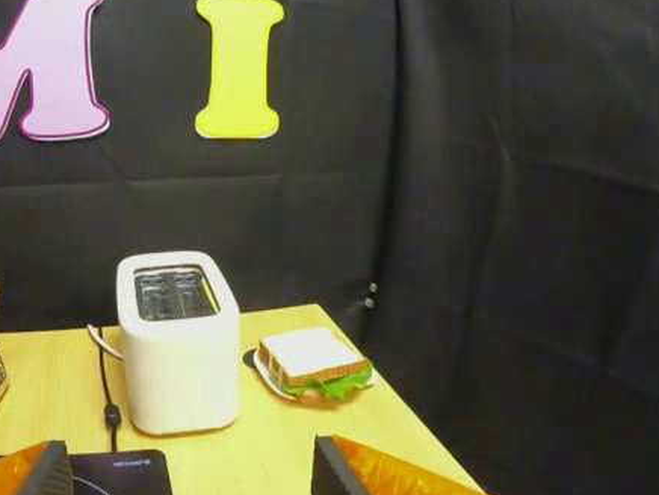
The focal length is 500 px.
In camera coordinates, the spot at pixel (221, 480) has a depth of 443 mm.
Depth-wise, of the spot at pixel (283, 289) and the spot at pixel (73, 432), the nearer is the spot at pixel (73, 432).
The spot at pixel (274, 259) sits 1022 mm from the camera.
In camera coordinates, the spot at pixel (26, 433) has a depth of 453 mm.
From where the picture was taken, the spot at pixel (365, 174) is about 1074 mm away.
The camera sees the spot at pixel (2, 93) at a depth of 636 mm.
